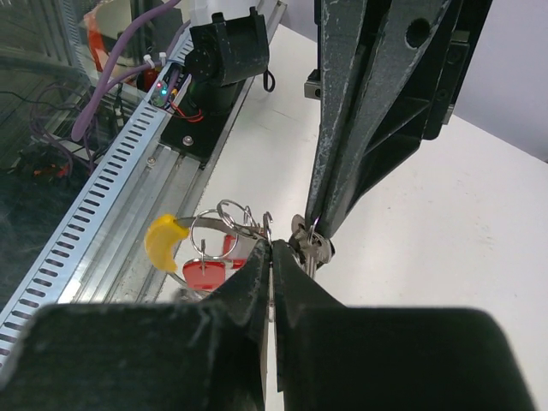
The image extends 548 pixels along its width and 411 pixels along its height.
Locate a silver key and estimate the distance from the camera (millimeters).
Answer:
[310,248], 146 millimeters

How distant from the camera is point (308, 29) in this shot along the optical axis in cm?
67.7

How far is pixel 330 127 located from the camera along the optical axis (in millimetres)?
129

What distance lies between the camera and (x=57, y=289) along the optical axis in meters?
0.337

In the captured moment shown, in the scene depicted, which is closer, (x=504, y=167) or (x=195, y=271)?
(x=195, y=271)

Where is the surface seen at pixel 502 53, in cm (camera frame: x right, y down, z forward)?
(42.5, -28.9, 61.7)

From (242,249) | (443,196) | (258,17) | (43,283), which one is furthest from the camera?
(443,196)

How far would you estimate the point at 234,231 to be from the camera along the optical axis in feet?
0.489

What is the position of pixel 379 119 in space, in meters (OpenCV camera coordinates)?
(0.039, -0.033, 0.124)

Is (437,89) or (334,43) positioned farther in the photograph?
(437,89)

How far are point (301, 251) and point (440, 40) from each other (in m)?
0.104

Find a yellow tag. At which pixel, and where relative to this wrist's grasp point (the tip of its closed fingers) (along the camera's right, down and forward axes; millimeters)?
(164,242), offset (-52, -1, 11)

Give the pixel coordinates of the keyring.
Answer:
[218,229]

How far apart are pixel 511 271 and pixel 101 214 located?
63.2 cm

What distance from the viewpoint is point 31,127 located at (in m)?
0.802

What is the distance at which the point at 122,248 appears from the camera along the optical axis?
373mm

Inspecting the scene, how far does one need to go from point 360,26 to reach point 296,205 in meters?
0.351

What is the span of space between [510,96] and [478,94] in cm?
6.1

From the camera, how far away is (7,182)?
36.0 centimetres

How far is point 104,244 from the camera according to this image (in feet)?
1.209

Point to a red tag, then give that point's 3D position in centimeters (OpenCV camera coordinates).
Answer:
(205, 274), at (-3.3, 3.1, 15.7)
